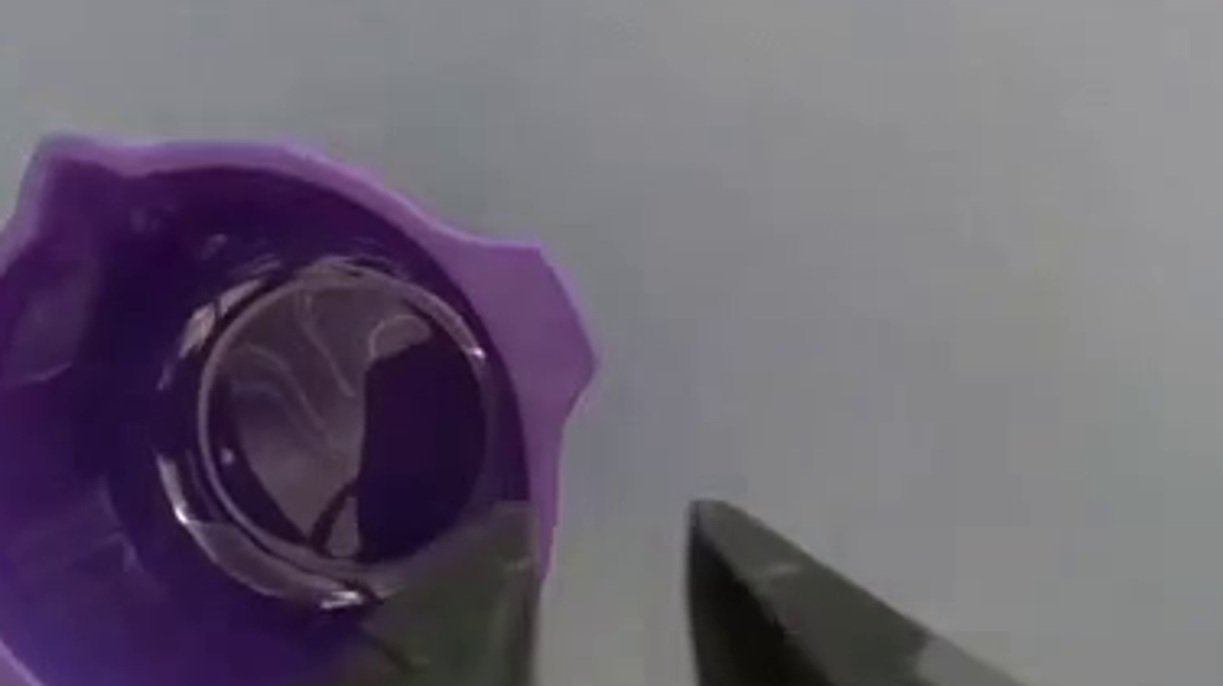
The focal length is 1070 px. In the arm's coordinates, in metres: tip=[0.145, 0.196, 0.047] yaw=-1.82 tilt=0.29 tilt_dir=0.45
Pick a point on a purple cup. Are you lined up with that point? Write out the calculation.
Purple cup: pixel (219, 495)
Where the gripper would land: (679, 451)
Offset right in the image: about -0.063 m
Offset up in the image: about -0.003 m
Image right, in the arm's axes = (cos(yaw), sin(yaw)) = (cos(-1.82), sin(-1.82)) = (-0.247, -0.969)
Image up, in the arm's axes = (-sin(yaw), cos(yaw)) = (0.969, -0.247)
Move = offset right * image right + offset up * image up = -0.063 * (-0.247, -0.969) + (-0.003) * (0.969, -0.247) = (0.013, 0.062) m
Target = tip + move = (0.145, 0.196) + (0.013, 0.062) = (0.158, 0.258) m
Distance to move = sqrt(0.013^2 + 0.062^2) = 0.063 m
Lined up (within 0.02 m)? 0.063 >= 0.02, so no
